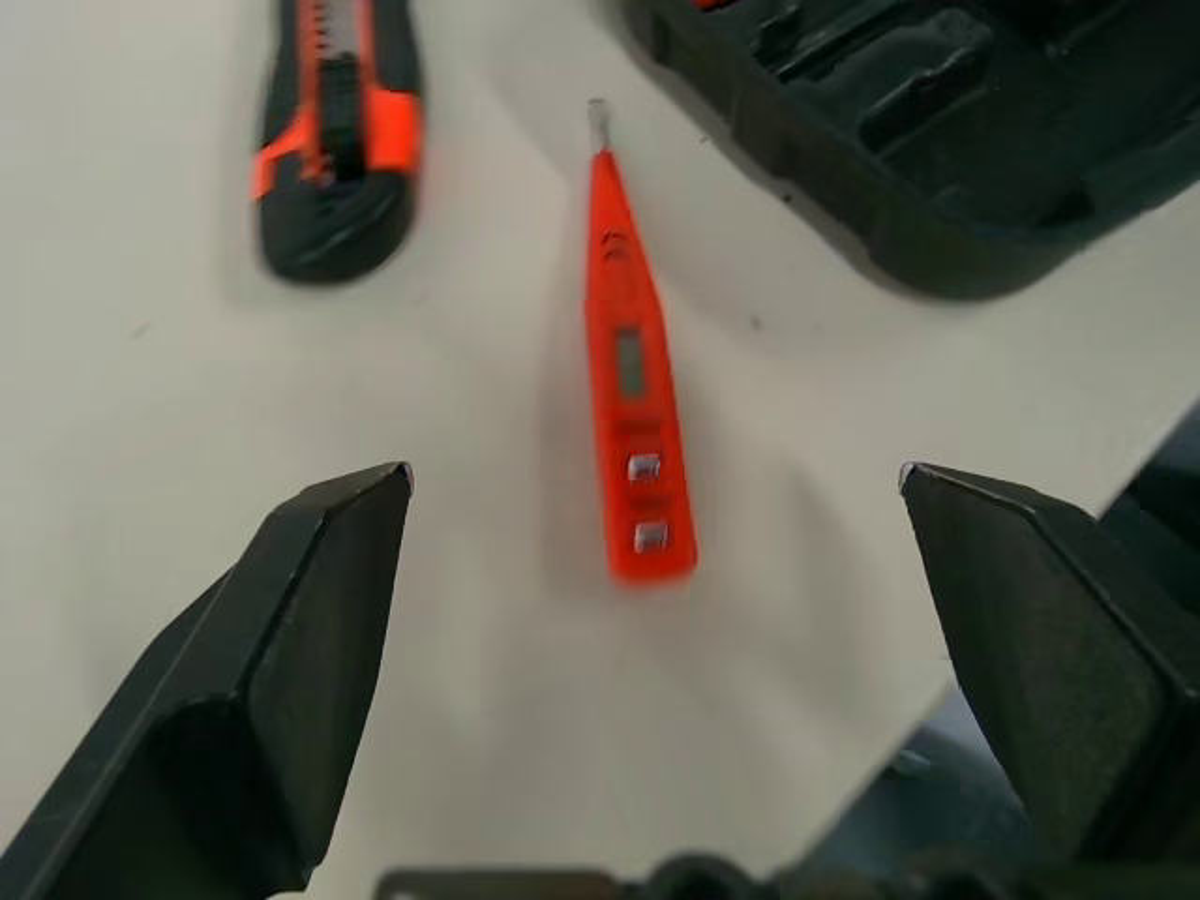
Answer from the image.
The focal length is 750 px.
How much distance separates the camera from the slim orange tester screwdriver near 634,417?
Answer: 148 millimeters
